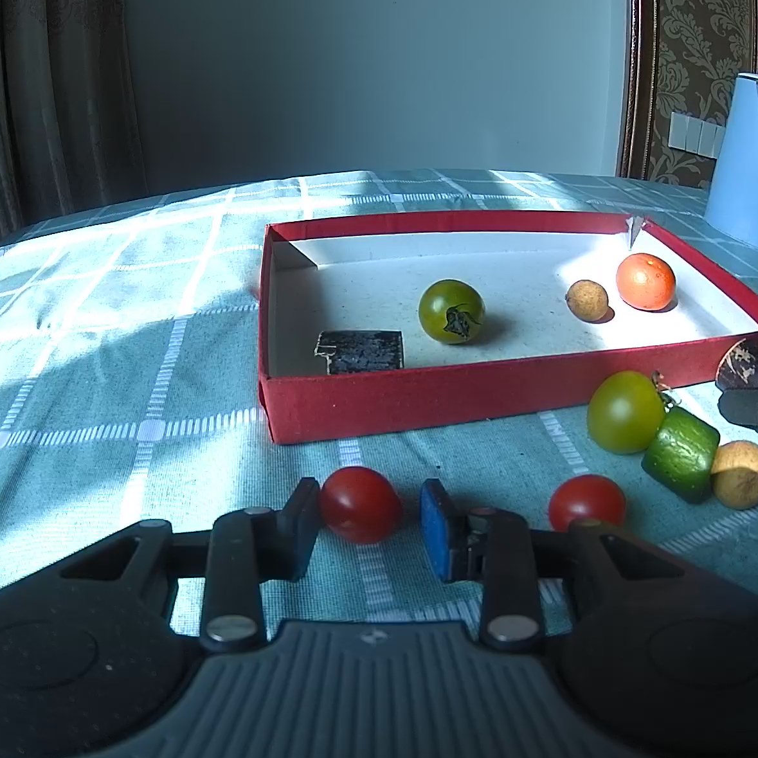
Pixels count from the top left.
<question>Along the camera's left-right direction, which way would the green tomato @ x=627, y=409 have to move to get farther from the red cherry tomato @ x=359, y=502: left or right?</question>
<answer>right</answer>
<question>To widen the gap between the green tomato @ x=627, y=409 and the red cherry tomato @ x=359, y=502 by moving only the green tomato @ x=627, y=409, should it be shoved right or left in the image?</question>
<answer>right</answer>
